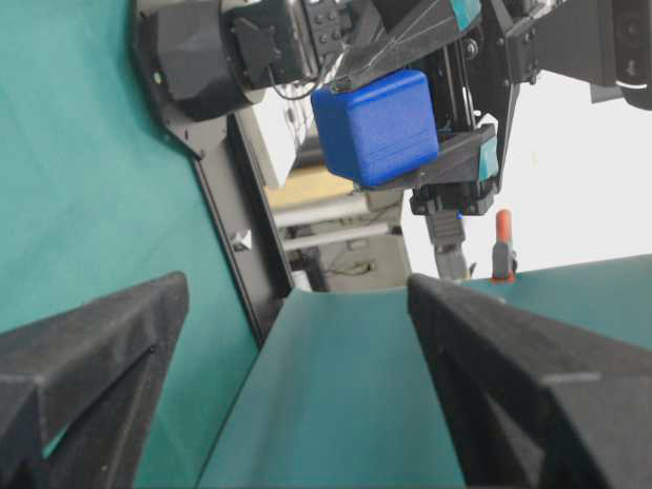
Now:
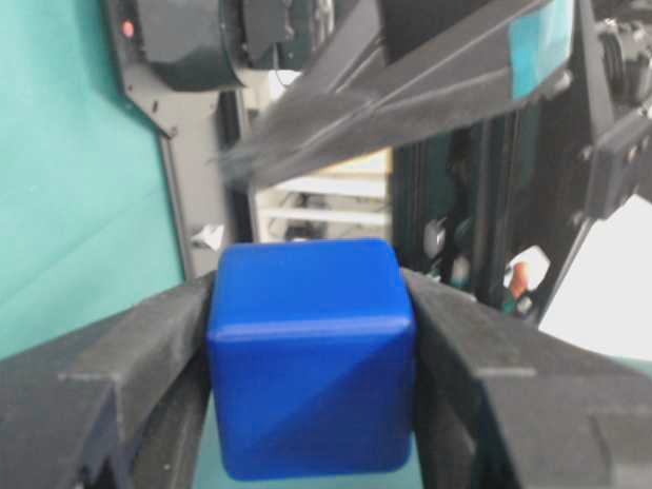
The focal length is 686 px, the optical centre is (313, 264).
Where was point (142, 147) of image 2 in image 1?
[181, 169]
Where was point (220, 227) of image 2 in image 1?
[248, 231]
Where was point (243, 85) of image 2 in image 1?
[251, 103]
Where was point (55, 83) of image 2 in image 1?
[117, 126]
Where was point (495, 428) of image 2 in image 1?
on the gripper
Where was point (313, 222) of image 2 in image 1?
[306, 252]
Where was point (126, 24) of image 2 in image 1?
[155, 74]
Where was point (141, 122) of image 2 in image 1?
[177, 151]
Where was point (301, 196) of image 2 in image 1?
[290, 231]
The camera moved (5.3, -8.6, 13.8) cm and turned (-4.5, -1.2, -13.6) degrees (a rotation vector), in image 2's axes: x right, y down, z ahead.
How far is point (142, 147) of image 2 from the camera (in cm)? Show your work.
Match in image 1: (181, 169)
Lens distortion: small
Without the rotation = (181, 169) rotated by (4.5, 1.2, 13.6) degrees = (226, 87)
Disparity in x = 226 - 142 = 84 px
Pixels from centre = 226 - 313 = -87 px
Depth = (focal length × move right - pixels from centre × move ahead) / disparity = (686 × 5.3 - (-87) × 13.8) / 84 = (3635.8 - (-1200.6)) / 84 = 4836.4 / 84 = 57.6 cm
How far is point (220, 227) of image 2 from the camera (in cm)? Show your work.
Match in image 1: (248, 231)
Lens distortion: small
Without the rotation = (248, 231) rotated by (4.5, 1.2, 13.6) degrees = (278, 164)
Disparity in y = 164 - 227 = -63 px
Pixels from centre = 164 - 264 = -100 px
Depth = (focal length × move down - pixels from centre × move ahead) / disparity = (686 × (-8.6) - (-100) × 13.8) / (-63) = (-5899.6 - (-1380)) / (-63) = -4519.6 / (-63) = 71.7 cm
